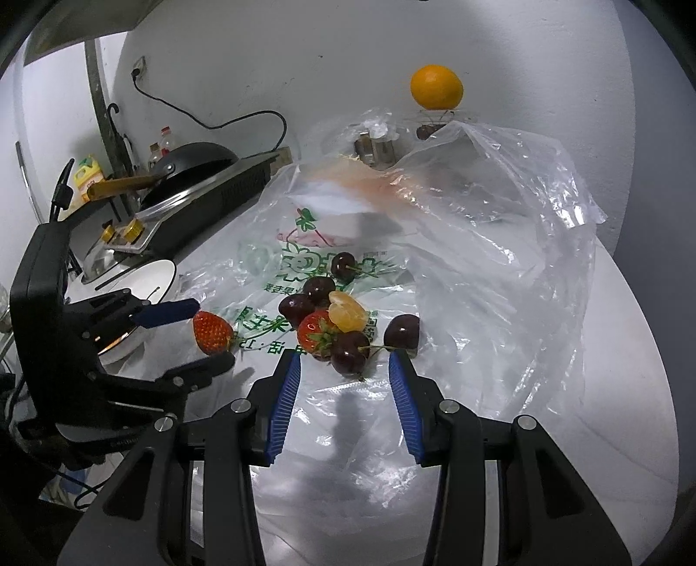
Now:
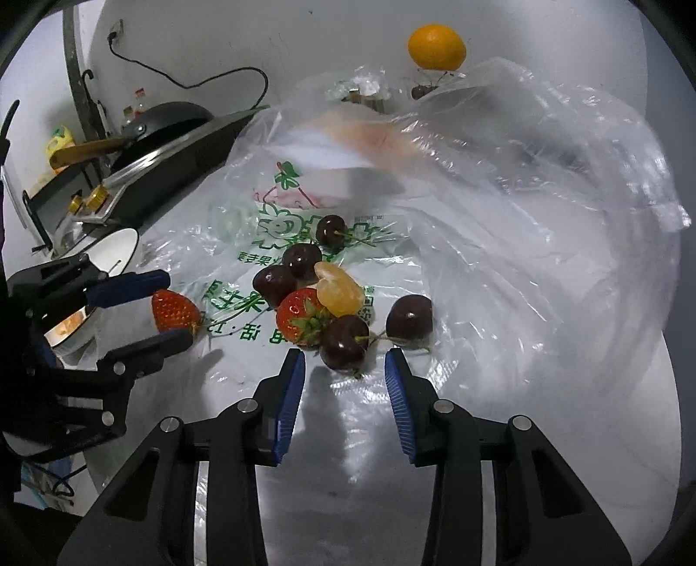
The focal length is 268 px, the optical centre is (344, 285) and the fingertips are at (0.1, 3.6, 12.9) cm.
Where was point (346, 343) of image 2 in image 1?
[351, 352]
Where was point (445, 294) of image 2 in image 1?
[432, 313]
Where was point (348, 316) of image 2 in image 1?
[353, 332]
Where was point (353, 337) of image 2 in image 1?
[356, 347]
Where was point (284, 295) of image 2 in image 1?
[304, 316]
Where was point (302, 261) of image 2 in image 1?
[319, 291]
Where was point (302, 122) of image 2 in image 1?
[317, 174]
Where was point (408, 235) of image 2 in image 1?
[406, 267]
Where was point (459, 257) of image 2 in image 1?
[443, 282]
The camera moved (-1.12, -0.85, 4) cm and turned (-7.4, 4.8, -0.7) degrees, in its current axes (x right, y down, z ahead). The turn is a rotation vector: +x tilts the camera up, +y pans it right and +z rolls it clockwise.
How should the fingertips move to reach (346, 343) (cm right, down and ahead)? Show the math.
Match in image 1: (351, 352)
Lens distortion: small
With the camera's turn undone = (351, 352) rotated by (7.4, -4.8, 0.7) degrees = (328, 316)
Disparity in y = 316 − 343 = -27 px
Pixels from centre = 316 − 285 = 31 px
Depth = (focal length × move down − pixels from centre × move ahead) ÷ disparity = (268 × (-0.85) − 31 × 4) ÷ (-27) = (-227.8 − 124) ÷ (-27) = -351.8 ÷ (-27) = 13.0 cm
Right of the camera = (x − centre x) × depth ÷ focal length = (346 − 344) × 13.0 ÷ 268 = 0.1 cm
Down from the camera = (y − centre y) × depth ÷ focal length = (343 − 285) × 13.0 ÷ 268 = 2.8 cm
From the fingertips = (right, down, depth) − fingertips = (0.1, 2.8, 13.0) − (0.1, 3.6, 12.9) = (0.0, -0.8, 0.1) cm
Between the fingers? yes
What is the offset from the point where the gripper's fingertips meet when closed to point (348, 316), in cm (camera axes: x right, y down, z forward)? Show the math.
Match in image 1: (353, 332)
Lens distortion: small
With the camera's turn undone = (353, 332) rotated by (7.4, -4.8, 0.7) degrees = (330, 297)
Disparity in y = 297 − 316 = -19 px
Pixels from centre = 297 − 285 = 12 px
Depth = (focal length × move down − pixels from centre × move ahead) ÷ disparity = (268 × (-0.85) − 12 × 4) ÷ (-19) = (-227.8 − 48) ÷ (-19) = -275.8 ÷ (-19) = 14.5 cm
Right of the camera = (x − centre x) × depth ÷ focal length = (348 − 344) × 14.5 ÷ 268 = 0.2 cm
Down from the camera = (y − centre y) × depth ÷ focal length = (316 − 285) × 14.5 ÷ 268 = 1.7 cm
From the fingertips = (right, down, depth) − fingertips = (0.2, 1.7, 14.5) − (0.1, 3.6, 12.9) = (0.1, -1.9, 1.6) cm
Between the fingers? no
